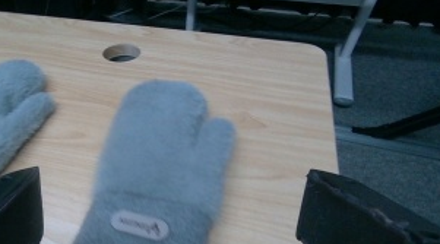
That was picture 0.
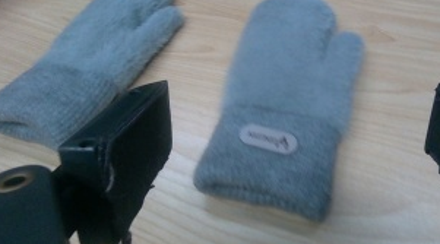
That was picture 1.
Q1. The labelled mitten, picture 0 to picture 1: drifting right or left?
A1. right

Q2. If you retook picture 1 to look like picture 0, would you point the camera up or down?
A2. up

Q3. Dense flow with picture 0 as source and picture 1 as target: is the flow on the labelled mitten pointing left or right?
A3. right

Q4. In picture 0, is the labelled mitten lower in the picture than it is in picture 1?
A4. yes

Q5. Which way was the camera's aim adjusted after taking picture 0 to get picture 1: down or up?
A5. down

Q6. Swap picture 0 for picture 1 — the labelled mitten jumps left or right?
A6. right

